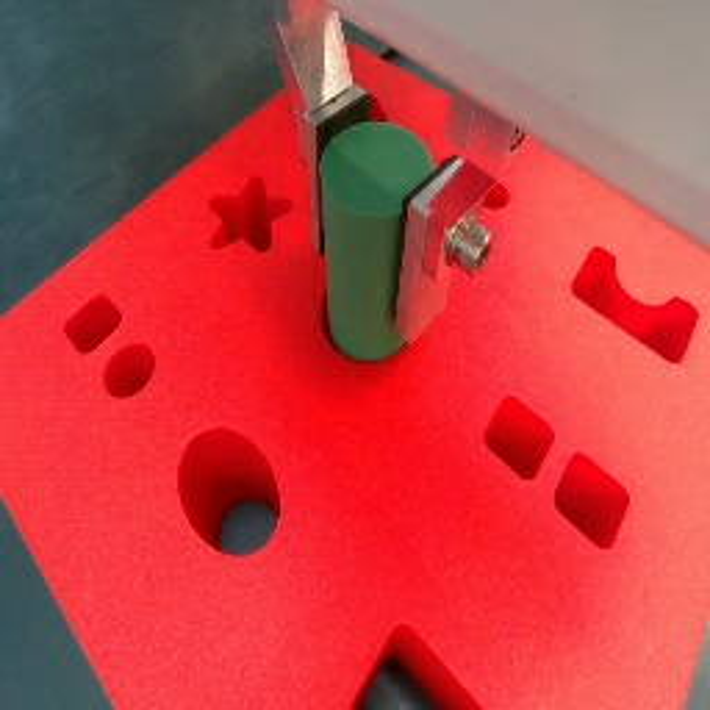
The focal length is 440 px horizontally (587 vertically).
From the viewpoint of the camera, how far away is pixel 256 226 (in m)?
0.210

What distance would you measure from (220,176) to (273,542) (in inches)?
5.21

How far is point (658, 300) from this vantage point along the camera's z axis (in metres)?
0.164

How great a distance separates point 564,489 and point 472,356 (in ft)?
0.151

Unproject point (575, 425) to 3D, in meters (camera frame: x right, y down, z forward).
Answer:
(0.075, 0.017, 0.142)

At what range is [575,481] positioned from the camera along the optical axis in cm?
14.4

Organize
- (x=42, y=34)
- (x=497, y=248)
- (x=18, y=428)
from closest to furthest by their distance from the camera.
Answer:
(x=18, y=428) → (x=497, y=248) → (x=42, y=34)

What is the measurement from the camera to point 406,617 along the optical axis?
118 millimetres

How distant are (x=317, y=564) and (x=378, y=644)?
0.076 ft

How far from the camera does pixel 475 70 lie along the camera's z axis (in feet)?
0.247

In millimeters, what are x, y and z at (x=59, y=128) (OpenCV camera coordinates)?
(-149, -90, 224)

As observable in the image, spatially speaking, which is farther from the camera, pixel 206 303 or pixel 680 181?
pixel 206 303

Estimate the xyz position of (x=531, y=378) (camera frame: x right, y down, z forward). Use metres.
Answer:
(0.064, 0.005, 0.150)

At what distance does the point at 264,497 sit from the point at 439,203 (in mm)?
106

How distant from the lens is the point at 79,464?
0.457ft

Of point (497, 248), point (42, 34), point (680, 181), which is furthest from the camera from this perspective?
point (42, 34)

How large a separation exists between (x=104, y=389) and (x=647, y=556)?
0.177m

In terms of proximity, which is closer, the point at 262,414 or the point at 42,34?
the point at 262,414

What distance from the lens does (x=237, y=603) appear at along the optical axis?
0.394ft

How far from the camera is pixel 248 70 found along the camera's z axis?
27.5cm

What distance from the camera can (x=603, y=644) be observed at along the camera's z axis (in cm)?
11.4

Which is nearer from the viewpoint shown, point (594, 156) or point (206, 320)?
point (594, 156)

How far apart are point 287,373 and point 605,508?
110 millimetres
